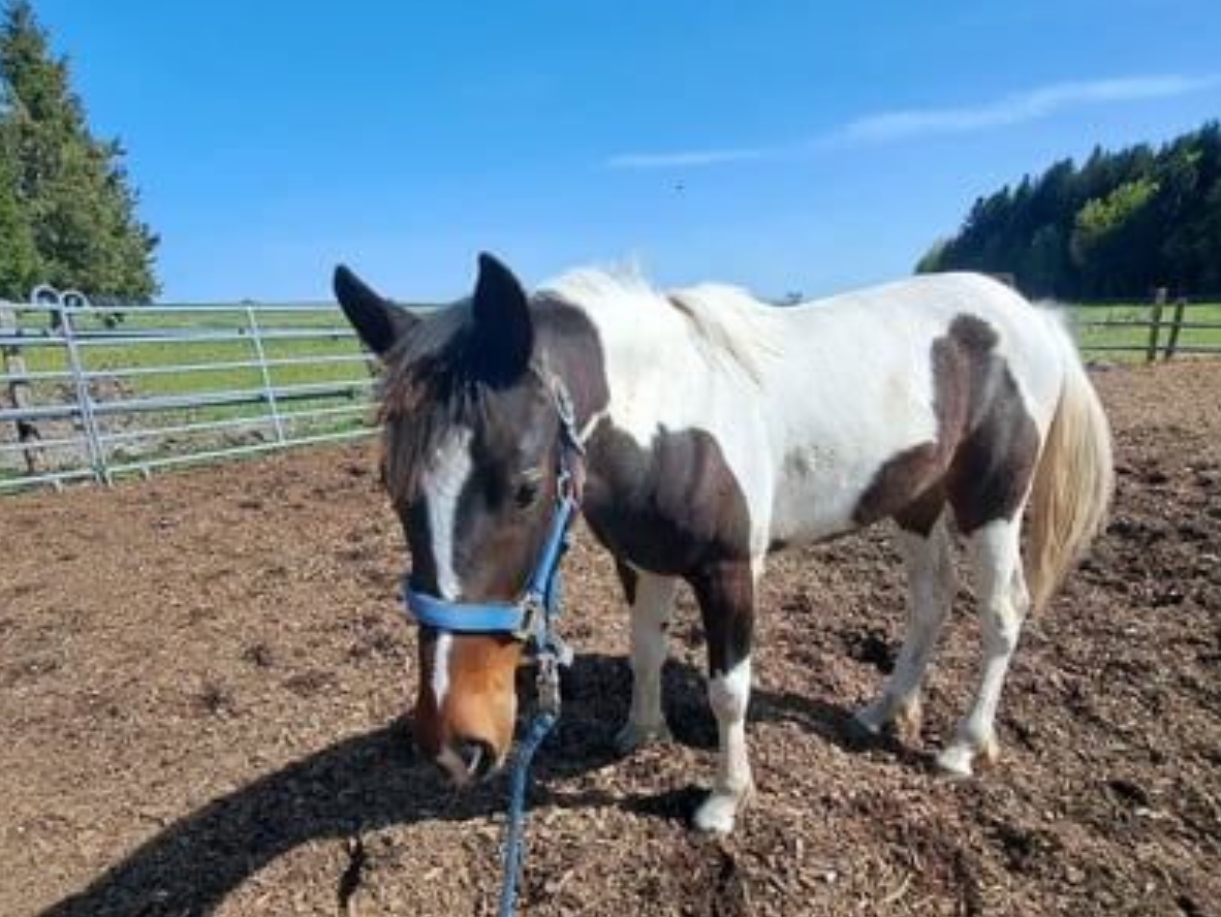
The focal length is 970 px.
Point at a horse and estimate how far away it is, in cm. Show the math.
Position in the image: (720, 475)
Endpoints: (385, 487), (1110, 463)
Size in pixels = √((1110 − 385)² + (487 − 463)²) = 725 px
Actual size ≈ 175.0 cm
Distance from the camera = focal length × actual size / size in pixels = 970 × 175.0 / 725 = 234.1 cm
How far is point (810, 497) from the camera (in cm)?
251.0
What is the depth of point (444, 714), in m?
1.883
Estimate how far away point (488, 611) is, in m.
1.885
